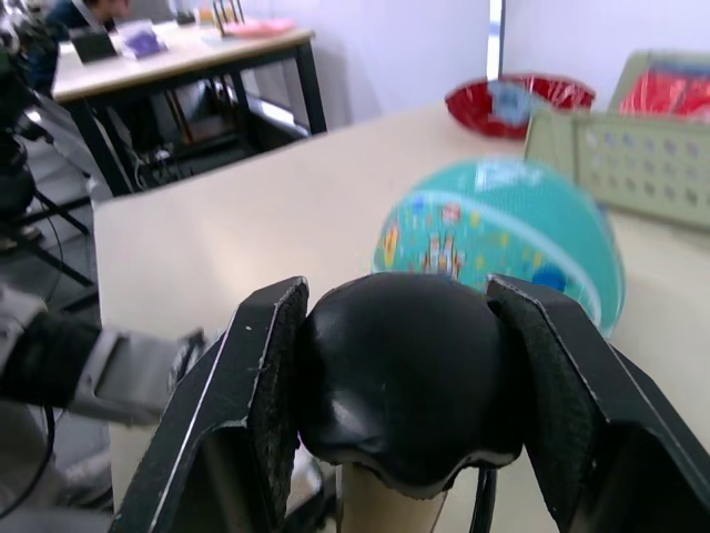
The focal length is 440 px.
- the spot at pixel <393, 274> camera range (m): 0.090
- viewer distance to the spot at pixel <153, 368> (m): 0.285
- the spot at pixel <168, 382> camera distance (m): 0.284
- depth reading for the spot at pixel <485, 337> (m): 0.076
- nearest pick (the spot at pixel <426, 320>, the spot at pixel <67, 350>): spot at pixel <426, 320>
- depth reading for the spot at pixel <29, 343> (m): 0.254
